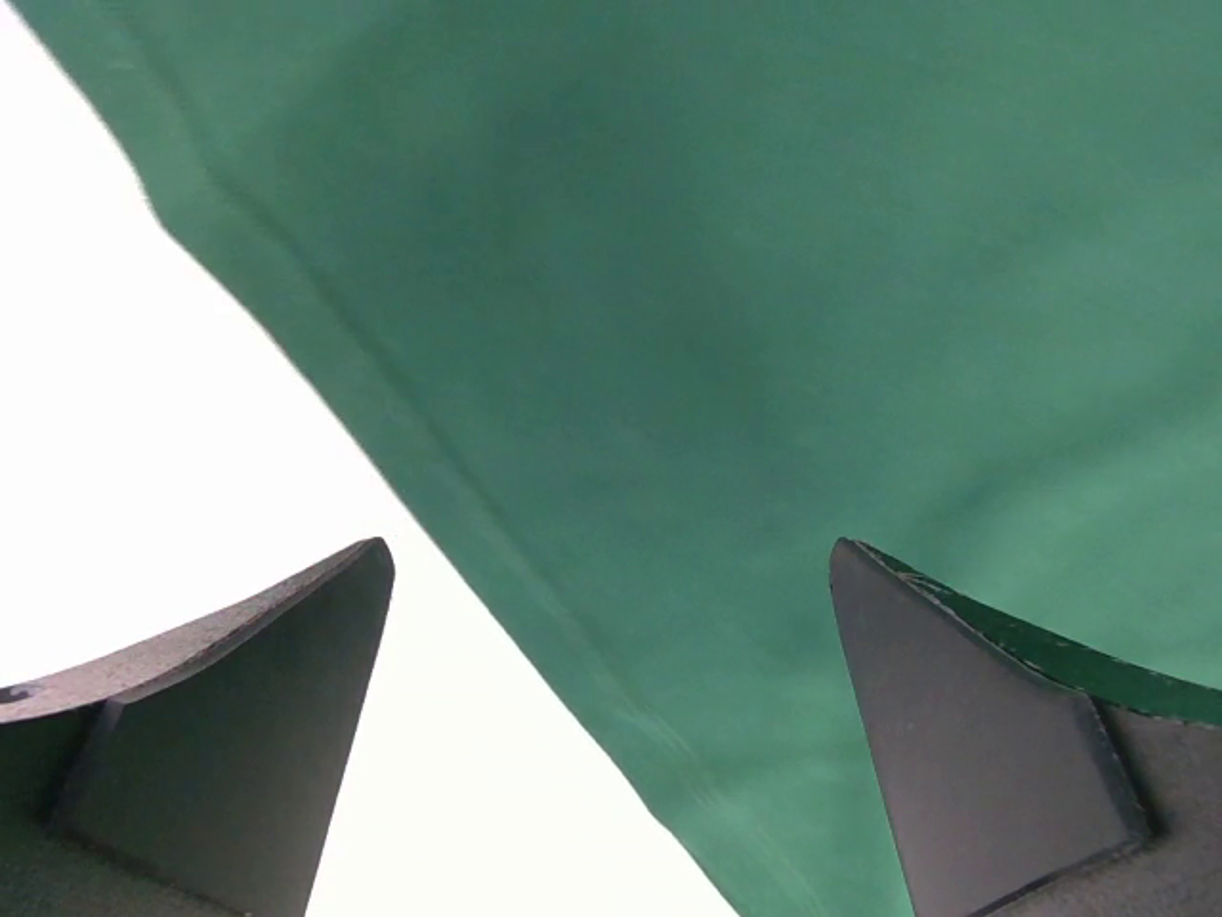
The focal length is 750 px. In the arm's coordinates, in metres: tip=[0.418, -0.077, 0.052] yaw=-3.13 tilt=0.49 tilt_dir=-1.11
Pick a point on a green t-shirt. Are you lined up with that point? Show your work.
Green t-shirt: pixel (764, 287)
Where the gripper would land: (641, 476)
Offset right in the image ≈ 0.026 m
Offset up in the image ≈ 0.047 m
Image right, in the arm's axes = (cos(yaw), sin(yaw)) = (cos(-3.13), sin(-3.13)) = (-1.000, -0.012)
Image up, in the arm's axes = (-sin(yaw), cos(yaw)) = (0.012, -1.000)
Move = offset right · image right + offset up · image up = 0.026 · (-1.000, -0.012) + 0.047 · (0.012, -1.000) = (-0.025, -0.047) m
Goal = tip + move = (0.418, -0.077) + (-0.025, -0.047) = (0.393, -0.124) m
Distance to move = √((-0.025)² + (-0.047)²) = 0.053 m
Lined up (within 0.02 m)? 0.053 ≥ 0.02, so no
